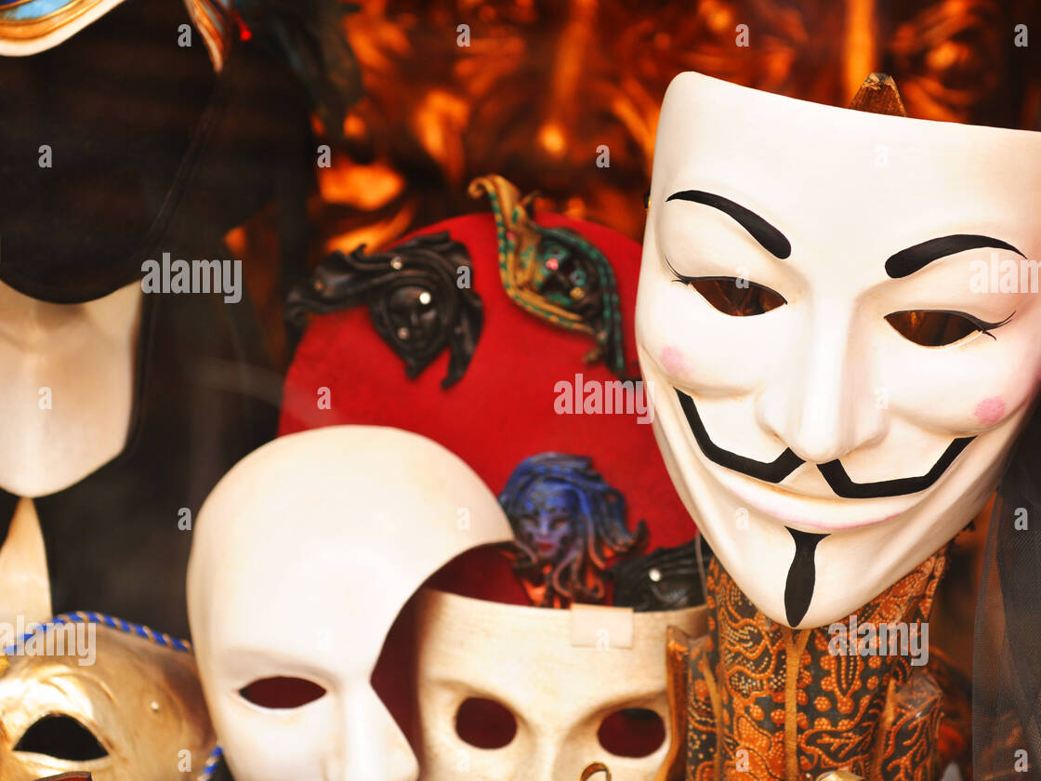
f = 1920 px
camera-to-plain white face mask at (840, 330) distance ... 73.3 centimeters
